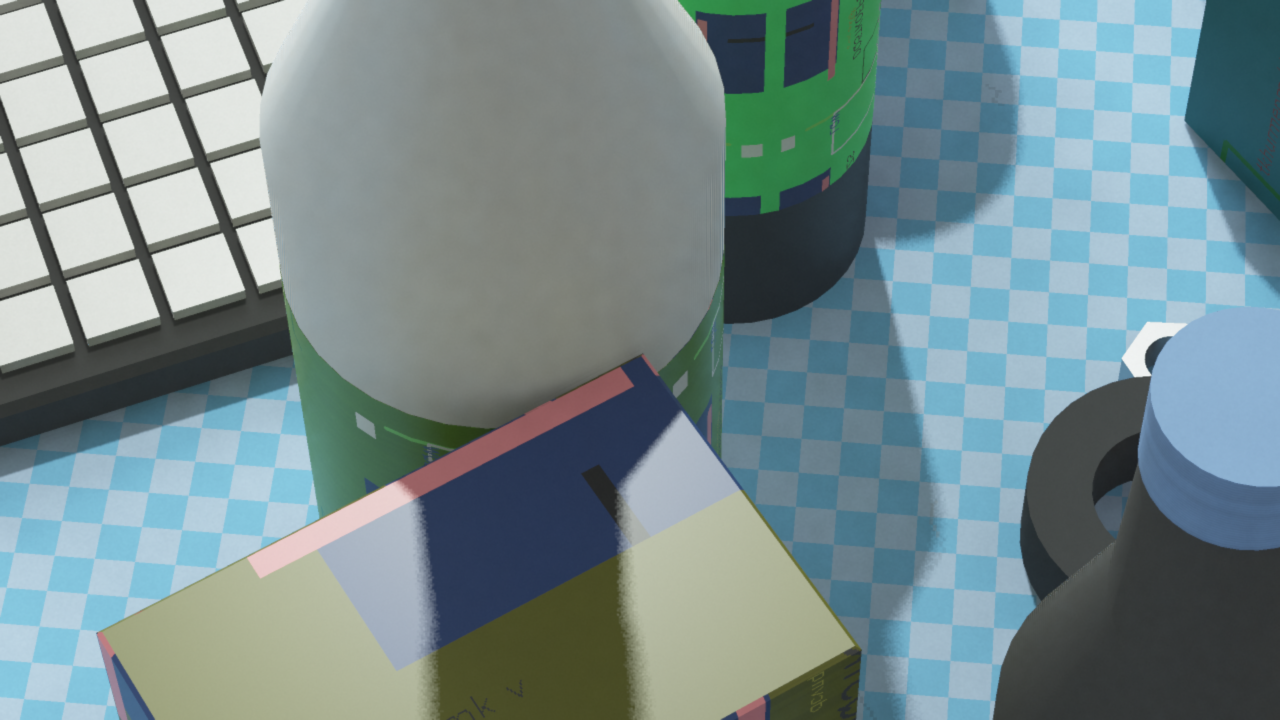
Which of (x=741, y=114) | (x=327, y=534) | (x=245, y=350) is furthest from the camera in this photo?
(x=245, y=350)

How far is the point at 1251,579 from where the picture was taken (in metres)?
0.525

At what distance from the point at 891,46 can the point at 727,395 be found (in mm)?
103

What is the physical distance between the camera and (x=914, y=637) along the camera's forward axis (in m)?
0.756

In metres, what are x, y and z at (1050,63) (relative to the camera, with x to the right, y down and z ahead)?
(0.094, -0.068, 0.839)

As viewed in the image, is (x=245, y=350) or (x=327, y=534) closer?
(x=327, y=534)

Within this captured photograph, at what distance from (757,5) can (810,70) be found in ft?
0.090

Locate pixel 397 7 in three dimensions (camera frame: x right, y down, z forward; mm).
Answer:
(-36, -53, 553)

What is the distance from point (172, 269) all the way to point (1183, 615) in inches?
12.39

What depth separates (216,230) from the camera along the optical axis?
2.614 feet

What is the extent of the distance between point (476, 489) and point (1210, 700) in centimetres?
12.1

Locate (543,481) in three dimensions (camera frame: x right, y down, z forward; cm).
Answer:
(-1.5, 1.9, 58.8)

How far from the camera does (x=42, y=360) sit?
0.779m

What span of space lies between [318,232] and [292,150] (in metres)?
0.014

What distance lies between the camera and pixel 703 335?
623mm

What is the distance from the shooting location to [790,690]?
1.863 ft

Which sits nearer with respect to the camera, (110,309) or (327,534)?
(327,534)

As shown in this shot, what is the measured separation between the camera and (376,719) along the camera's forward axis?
1.851ft

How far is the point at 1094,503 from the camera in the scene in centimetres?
77.1

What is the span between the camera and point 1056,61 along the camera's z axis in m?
0.839

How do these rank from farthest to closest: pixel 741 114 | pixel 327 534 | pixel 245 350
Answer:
pixel 245 350 → pixel 741 114 → pixel 327 534

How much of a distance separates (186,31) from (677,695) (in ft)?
1.007
